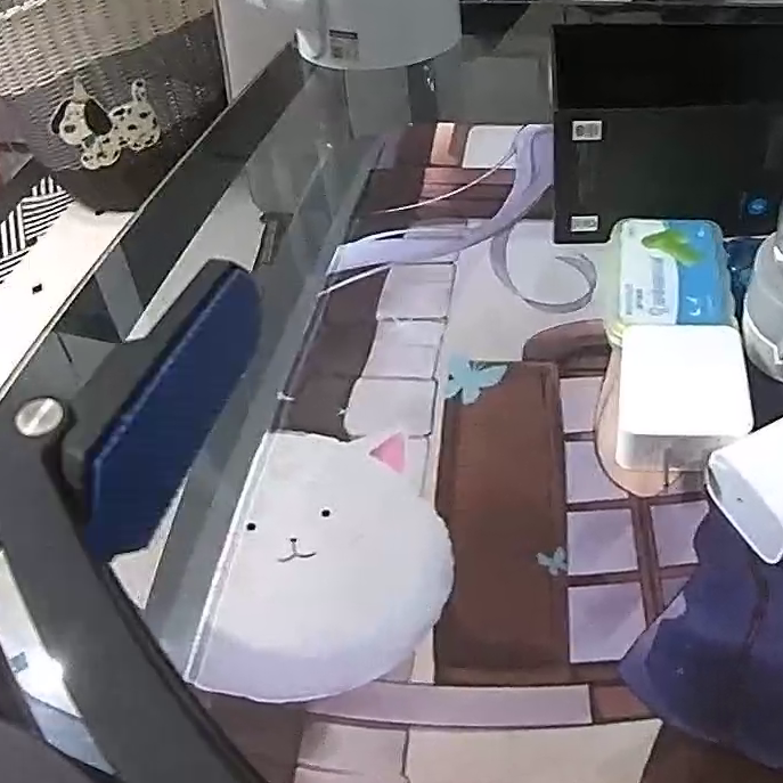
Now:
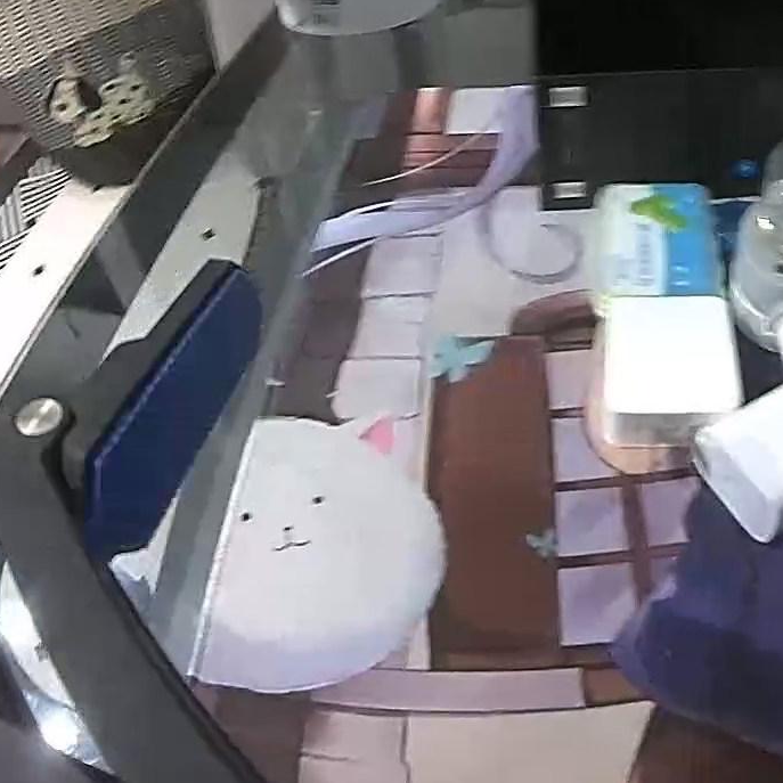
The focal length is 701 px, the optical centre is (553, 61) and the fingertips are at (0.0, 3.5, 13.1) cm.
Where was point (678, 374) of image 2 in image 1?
[690, 397]
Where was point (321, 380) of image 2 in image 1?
[333, 397]
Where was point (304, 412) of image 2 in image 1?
[315, 427]
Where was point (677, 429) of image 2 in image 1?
[689, 452]
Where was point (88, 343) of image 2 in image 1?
[81, 363]
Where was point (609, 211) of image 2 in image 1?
[623, 244]
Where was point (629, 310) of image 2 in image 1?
[643, 337]
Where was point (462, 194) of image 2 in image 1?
[477, 225]
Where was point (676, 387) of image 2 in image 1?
[687, 410]
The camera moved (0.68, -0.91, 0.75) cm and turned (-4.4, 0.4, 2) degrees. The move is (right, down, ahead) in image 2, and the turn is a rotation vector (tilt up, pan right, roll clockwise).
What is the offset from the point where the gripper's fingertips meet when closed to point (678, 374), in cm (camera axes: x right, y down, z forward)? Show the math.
Match in image 1: (690, 397)
Lens distortion: too large to triangulate
Depth by eye: about 21.3 cm
Right of the camera: about 4.2 cm
Down from the camera: about 10.4 cm
From the fingertips = (right, down, depth) - fingertips = (4.2, 10.4, 21.3) - (0.0, 3.5, 13.1) = (4.2, 6.9, 8.2) cm
Between the fingers? no
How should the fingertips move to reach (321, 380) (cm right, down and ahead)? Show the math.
Match in image 1: (333, 397)
Lens distortion: too large to triangulate
Depth by eye: about 23.6 cm
Right of the camera: about -8.8 cm
Down from the camera: about 12.1 cm
From the fingertips = (right, down, depth) - fingertips = (-8.8, 12.1, 23.6) - (0.0, 3.5, 13.1) = (-8.8, 8.6, 10.5) cm
Between the fingers? no
